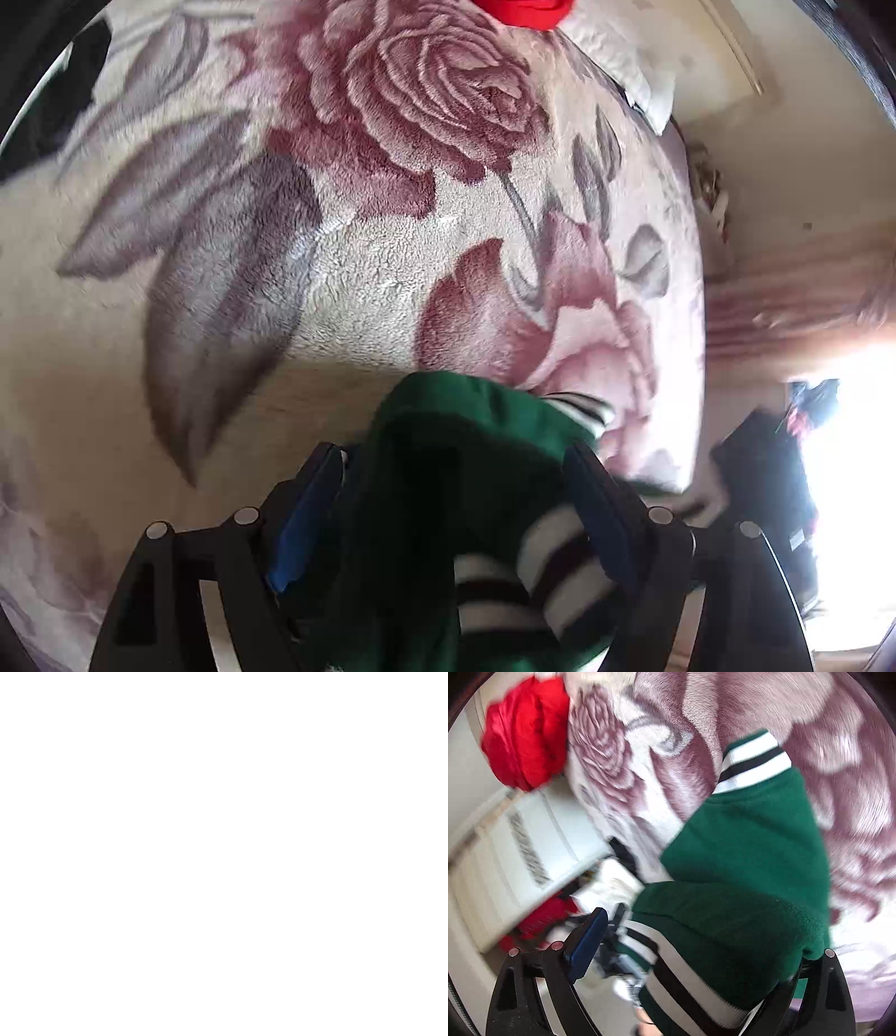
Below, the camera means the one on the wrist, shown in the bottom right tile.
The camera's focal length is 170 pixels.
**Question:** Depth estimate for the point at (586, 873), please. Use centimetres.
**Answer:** Somewhere near 121.0 centimetres.

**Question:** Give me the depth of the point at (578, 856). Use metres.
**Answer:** That's 1.168 metres.

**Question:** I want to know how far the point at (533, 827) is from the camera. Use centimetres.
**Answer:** 101.7 centimetres from the camera.

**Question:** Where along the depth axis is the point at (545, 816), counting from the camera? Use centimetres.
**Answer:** About 108.2 centimetres from the camera.

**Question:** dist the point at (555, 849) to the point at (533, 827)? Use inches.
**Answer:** Best guess: 11.4 inches.

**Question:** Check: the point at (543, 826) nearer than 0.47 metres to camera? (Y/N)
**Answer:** N.

